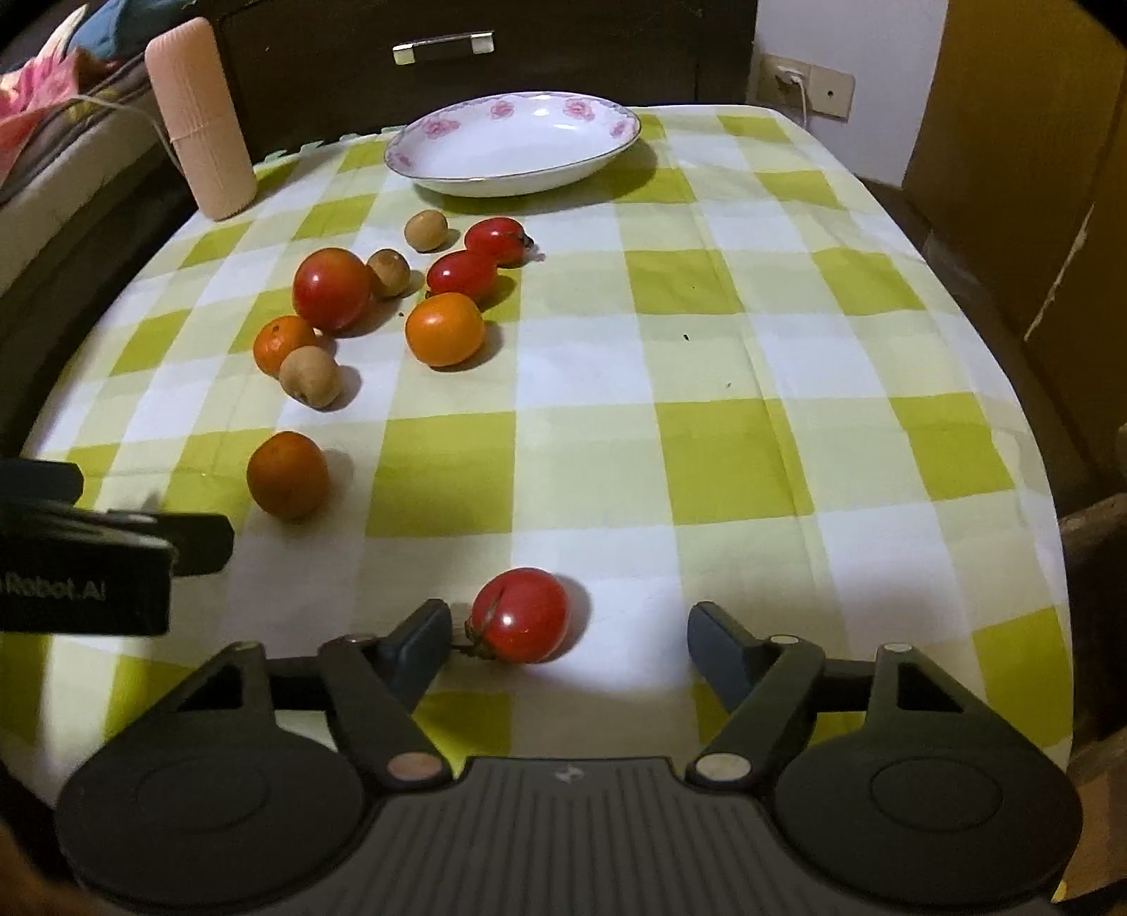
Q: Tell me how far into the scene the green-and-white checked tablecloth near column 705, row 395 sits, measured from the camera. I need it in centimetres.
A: 21.2 cm
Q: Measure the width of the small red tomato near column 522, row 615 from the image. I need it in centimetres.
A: 2.8 cm
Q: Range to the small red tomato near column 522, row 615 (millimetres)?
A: 143 mm
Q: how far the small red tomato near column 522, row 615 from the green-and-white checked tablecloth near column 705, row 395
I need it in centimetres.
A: 12.3 cm
